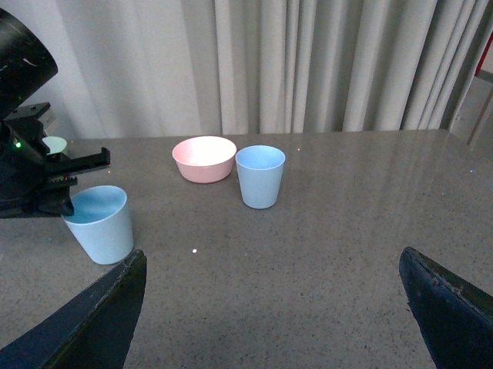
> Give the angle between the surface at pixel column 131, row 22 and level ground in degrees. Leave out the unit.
85
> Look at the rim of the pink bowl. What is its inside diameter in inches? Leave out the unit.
4.7
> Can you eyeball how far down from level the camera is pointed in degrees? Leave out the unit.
32
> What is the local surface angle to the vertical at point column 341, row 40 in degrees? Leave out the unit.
2
